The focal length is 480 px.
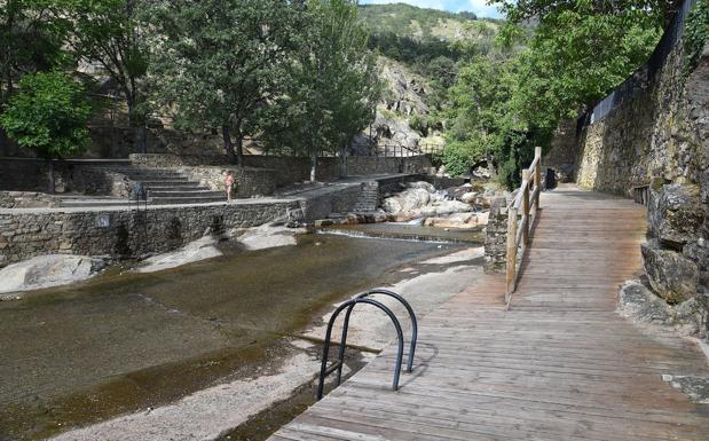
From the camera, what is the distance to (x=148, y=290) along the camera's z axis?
11.9 metres

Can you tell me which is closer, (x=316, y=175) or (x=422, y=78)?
(x=316, y=175)

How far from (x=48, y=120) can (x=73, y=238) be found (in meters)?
6.16

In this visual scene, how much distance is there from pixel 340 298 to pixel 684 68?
8.08 meters

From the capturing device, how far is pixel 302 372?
6.85m

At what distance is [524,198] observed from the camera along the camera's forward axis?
9156 millimetres

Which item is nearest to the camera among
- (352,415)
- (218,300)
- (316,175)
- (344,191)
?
(352,415)

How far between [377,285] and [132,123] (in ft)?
77.7

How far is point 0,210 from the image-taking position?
14305 millimetres

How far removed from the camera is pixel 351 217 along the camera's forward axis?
24.8 m

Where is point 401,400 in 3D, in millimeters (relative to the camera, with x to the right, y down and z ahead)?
(388, 1486, 3936)

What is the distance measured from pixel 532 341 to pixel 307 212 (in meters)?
18.8

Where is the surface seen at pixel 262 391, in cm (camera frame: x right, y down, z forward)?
(-120, 224, 626)

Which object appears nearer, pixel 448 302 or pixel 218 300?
pixel 448 302

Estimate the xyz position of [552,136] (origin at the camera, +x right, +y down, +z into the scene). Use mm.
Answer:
(11861, -5005, 28516)

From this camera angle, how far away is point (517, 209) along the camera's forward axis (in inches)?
282

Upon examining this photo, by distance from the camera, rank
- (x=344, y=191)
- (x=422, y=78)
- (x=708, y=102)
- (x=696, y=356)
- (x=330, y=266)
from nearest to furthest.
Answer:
(x=696, y=356), (x=708, y=102), (x=330, y=266), (x=344, y=191), (x=422, y=78)

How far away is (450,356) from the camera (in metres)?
4.91

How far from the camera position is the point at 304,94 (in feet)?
77.9

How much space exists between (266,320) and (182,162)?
17.9m

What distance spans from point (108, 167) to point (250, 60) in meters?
8.10

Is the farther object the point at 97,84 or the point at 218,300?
the point at 97,84

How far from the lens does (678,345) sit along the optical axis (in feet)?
16.0
